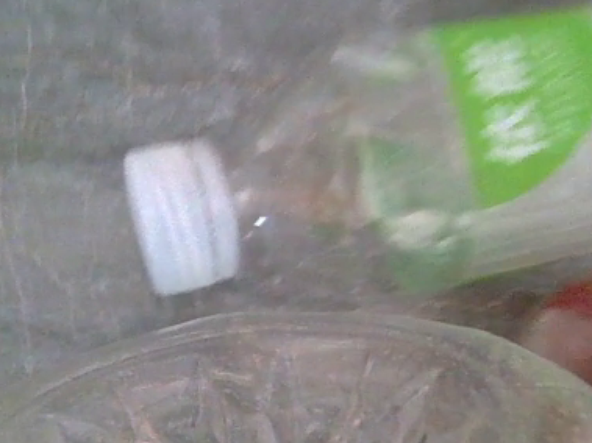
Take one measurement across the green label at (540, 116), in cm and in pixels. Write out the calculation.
True size ≈ 3.5 cm
Edge pixels: (514, 17), (555, 171)
Size in the image = √((555 - 514)² + (171 - 17)²) = 159 px
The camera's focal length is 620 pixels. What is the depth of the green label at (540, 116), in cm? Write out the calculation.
Depth = focal length × true size / size in the image = 620 × 3.5 / 159 = 13.6 cm
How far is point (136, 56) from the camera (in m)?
0.168
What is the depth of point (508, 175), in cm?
12.4
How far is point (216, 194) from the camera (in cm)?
12.4
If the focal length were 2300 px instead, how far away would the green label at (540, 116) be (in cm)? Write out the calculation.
Depth = focal length × true size / size in the image = 2300 × 3.5 / 159 = 50.6 cm
